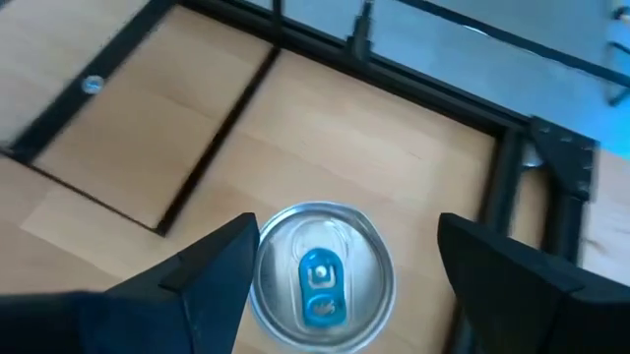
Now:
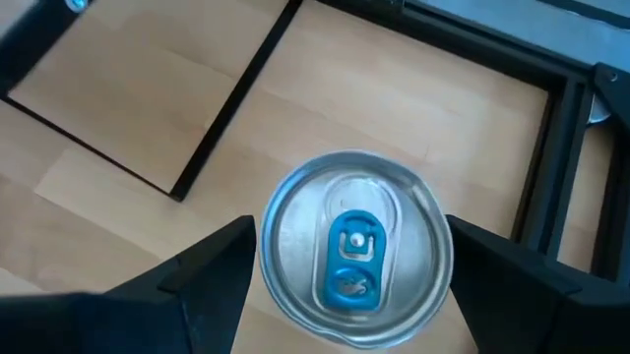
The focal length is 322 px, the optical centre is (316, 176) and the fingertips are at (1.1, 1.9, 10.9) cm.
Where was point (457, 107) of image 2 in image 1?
[416, 150]
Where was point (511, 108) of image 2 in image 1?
[463, 151]
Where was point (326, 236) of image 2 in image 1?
[296, 272]
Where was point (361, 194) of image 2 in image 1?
[319, 234]
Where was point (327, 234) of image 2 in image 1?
[297, 270]
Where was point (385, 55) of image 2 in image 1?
[352, 102]
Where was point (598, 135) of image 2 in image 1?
[535, 177]
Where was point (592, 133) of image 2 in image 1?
[529, 176]
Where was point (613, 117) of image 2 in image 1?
[546, 163]
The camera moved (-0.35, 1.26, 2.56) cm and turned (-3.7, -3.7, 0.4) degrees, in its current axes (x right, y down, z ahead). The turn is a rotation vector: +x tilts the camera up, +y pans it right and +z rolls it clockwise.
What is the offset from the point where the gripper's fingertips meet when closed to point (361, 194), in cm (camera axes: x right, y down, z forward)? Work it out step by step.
In image 1: (319, 234)
Lens distortion: small
Without the rotation = (319, 234) rotated by (3.7, 3.7, -0.4) degrees = (340, 213)
Shift in x = 340 − 361 = -21 px
Pixels from centre = 340 − 316 = 24 px
Depth = (focal length × move right − pixels from centre × move ahead) / shift = (322 × (-0.35) − 24 × 2.56) / (-21) = (-112.7 − 61.44) / (-21) = -174.14 / (-21) = 8.3 cm
Right of the camera = (x − centre x) × depth / focal length = (361 − 316) × 8.3 / 322 = 1.2 cm
Down from the camera = (y − centre y) × depth / focal length = (194 − 176) × 8.3 / 322 = 0.5 cm
Offset = (right, down, depth) − fingertips = (1.2, 0.5, 8.3) − (1.1, 1.9, 10.9) = (0.1, -1.4, -2.6) cm
Is that point where the fingertips would close? no
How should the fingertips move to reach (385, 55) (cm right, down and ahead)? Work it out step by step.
In image 1: (352, 102)
Lens distortion: small
Without the rotation = (352, 102) rotated by (3.7, 3.7, -0.4) degrees = (373, 79)
Shift in y = 79 − 55 = 24 px
Pixels from centre = 79 − 176 = -97 px
Depth = (focal length × move down − pixels from centre × move ahead) / shift = (322 × 1.26 − (-97) × 2.56) / 24 = (405.72 − (-248.32)) / 24 = 654.04 / 24 = 27.3 cm
Right of the camera = (x − centre x) × depth / focal length = (385 − 316) × 27.3 / 322 = 5.9 cm
Down from the camera = (y − centre y) × depth / focal length = (55 − 176) × 27.3 / 322 = -10.3 cm
Offset = (right, down, depth) − fingertips = (5.9, -10.3, 27.3) − (1.1, 1.9, 10.9) = (4.8, -12.2, 16.4) cm
Is that point where the fingertips would close? no
